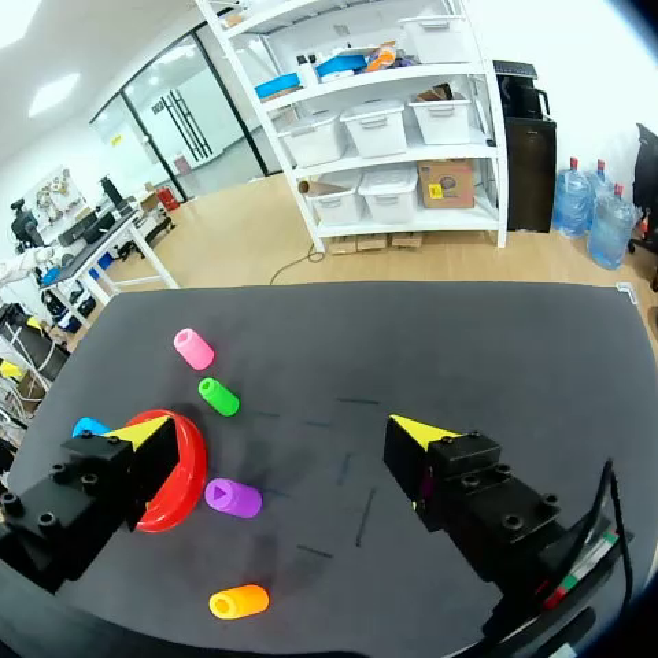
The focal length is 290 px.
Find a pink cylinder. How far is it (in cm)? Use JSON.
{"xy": [189, 343], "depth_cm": 38.2}
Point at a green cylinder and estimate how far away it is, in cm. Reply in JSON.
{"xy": [222, 400], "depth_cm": 31.8}
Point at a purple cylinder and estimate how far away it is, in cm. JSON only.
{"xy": [229, 496], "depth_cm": 21.3}
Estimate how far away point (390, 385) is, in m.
0.287
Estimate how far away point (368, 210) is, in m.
1.537
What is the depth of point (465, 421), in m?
0.226
